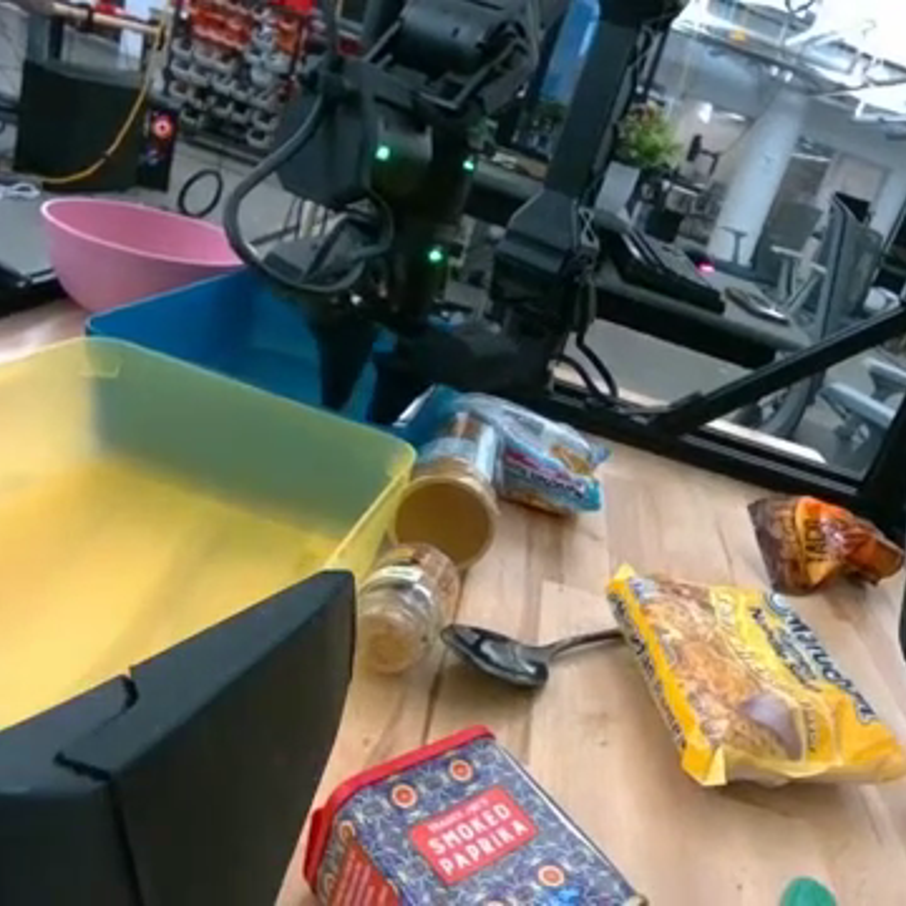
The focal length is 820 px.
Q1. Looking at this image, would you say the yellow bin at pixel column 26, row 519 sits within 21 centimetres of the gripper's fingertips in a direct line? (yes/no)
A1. no

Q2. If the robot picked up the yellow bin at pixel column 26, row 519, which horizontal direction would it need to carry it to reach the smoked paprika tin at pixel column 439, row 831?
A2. right

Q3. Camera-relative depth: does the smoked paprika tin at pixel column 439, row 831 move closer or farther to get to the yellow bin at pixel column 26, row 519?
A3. farther

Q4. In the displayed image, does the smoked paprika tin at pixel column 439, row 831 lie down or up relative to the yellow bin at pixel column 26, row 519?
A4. down

